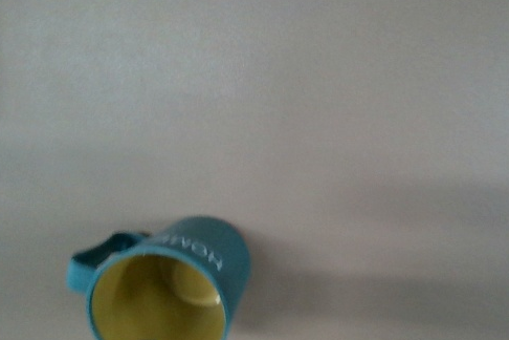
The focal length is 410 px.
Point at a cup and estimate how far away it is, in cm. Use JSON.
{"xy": [169, 287], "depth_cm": 32.6}
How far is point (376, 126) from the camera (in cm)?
29.7
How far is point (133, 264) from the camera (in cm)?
27.5
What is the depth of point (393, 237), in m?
0.31
